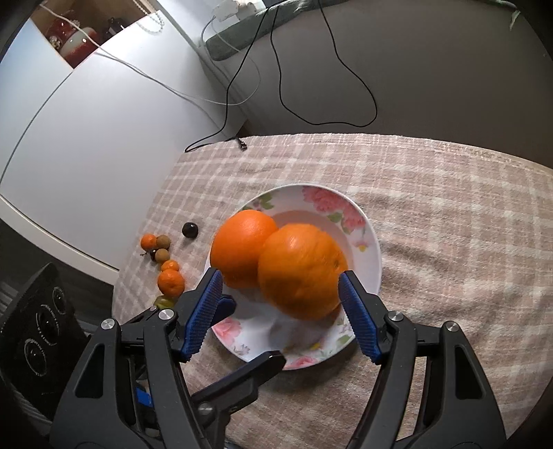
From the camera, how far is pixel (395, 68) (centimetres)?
32.5
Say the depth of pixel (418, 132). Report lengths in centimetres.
44.3
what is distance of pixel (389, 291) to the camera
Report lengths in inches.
6.2
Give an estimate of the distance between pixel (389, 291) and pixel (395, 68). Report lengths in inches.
17.8
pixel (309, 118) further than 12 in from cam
Yes.
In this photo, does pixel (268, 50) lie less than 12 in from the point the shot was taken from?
No.
